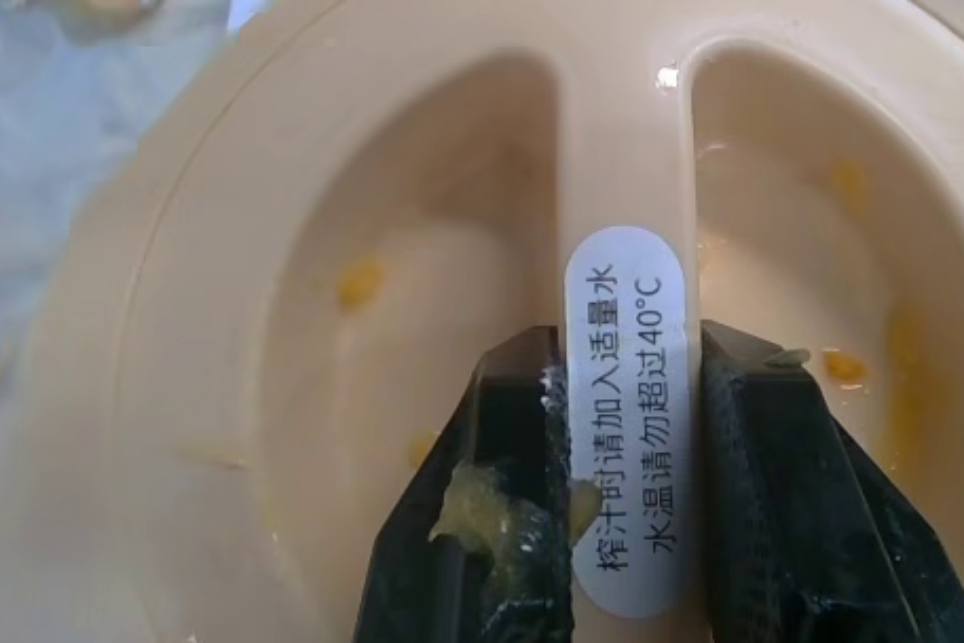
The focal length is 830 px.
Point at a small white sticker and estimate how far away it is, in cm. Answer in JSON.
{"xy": [631, 419], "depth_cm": 8.5}
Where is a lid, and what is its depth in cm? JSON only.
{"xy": [719, 66], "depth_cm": 10.8}
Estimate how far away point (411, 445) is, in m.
0.11
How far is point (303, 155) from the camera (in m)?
0.11
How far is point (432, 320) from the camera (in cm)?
11.4
